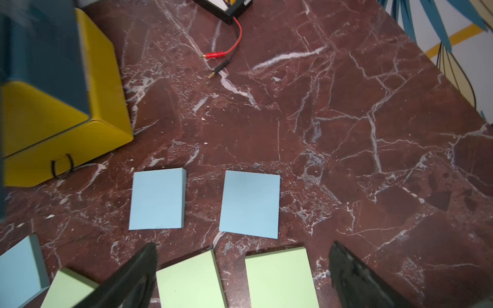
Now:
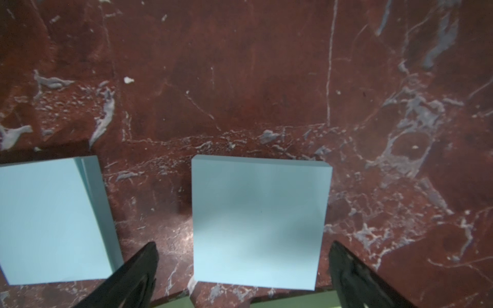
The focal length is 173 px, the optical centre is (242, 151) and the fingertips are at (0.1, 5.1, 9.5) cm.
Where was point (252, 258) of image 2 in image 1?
[247, 217]
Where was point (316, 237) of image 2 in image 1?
[274, 209]
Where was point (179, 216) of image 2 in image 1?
[215, 200]
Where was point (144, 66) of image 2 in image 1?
[212, 139]
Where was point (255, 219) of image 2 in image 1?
[249, 197]
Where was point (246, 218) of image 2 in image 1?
[245, 196]
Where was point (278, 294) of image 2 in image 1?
[261, 250]
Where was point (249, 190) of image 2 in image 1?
[247, 183]
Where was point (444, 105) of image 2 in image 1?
[323, 155]
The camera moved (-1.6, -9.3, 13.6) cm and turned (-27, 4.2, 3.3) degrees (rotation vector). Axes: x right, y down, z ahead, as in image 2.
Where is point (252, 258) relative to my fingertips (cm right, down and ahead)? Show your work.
In image 1: (247, 217)
Lens distortion: small
Corrected for the turn = (247, 217) rotated by (27, -4.2, -3.3) degrees = (235, 132)
Parallax in y = 132 - 258 = -126 px
Pixels from centre = 132 - 151 = -19 px
Depth = (focal length * move down - pixels from centre * move ahead) / parallax = (173 * (-9.3) - (-19) * 13.6) / (-126) = (-1608.9 - (-258.4)) / (-126) = -1350.5 / (-126) = 10.7 cm
Right of the camera ≈ 0.6 cm
Down from the camera ≈ 6.1 cm
From the fingertips = (right, down, depth) - fingertips = (0.6, 6.1, 10.7) - (0.1, 5.1, 9.5) = (0.5, 1.0, 1.2) cm
Is that point where the fingertips would close? maybe
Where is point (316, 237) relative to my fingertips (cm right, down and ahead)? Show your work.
In image 1: (274, 209)
Lens distortion: small
Corrected for the turn = (274, 209) rotated by (27, -4.2, -3.3) degrees = (261, 124)
Parallax in y = 124 - 237 = -113 px
Pixels from centre = 124 - 151 = -27 px
Depth = (focal length * move down - pixels from centre * move ahead) / parallax = (173 * (-9.3) - (-27) * 13.6) / (-113) = (-1608.9 - (-367.2)) / (-113) = -1241.7 / (-113) = 11.0 cm
Right of the camera ≈ 4.7 cm
Down from the camera ≈ 5.1 cm
From the fingertips = (right, down, depth) - fingertips = (4.7, 5.1, 11.0) - (0.1, 5.1, 9.5) = (4.6, 0.0, 1.5) cm
Is that point where the fingertips would close? maybe
